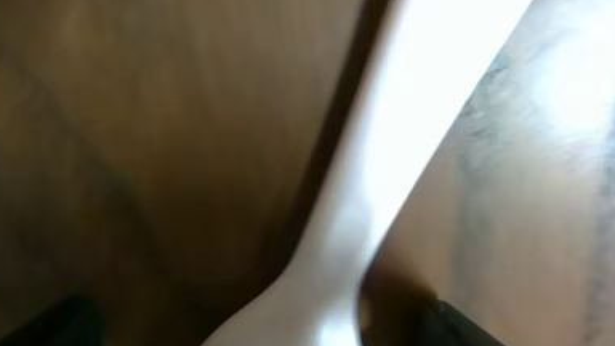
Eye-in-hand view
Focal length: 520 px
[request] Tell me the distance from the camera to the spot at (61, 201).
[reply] Approximately 85 millimetres.
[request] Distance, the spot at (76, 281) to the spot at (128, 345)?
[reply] Approximately 17 millimetres.
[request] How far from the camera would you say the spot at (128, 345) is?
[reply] Approximately 97 millimetres.
